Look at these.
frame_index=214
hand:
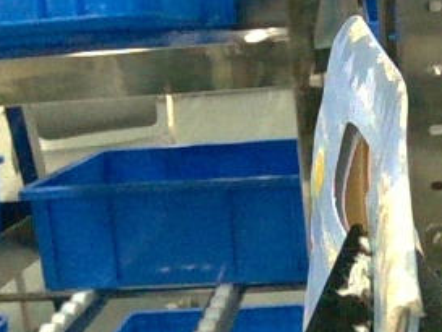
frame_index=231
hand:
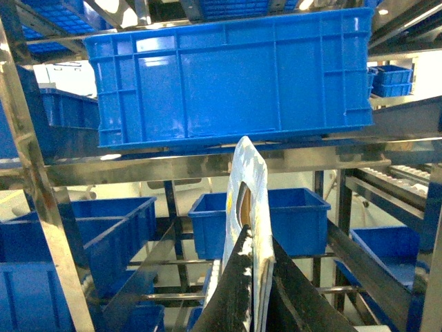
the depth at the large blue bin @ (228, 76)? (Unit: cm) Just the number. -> 40.9
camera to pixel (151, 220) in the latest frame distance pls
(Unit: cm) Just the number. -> 115.2
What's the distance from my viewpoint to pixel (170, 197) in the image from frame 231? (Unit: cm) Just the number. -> 117.0
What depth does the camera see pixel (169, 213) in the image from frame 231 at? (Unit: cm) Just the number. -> 118.4
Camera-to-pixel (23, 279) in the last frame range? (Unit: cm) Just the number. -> 63.5
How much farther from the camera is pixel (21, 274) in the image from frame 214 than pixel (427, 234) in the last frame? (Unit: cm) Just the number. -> 90.7
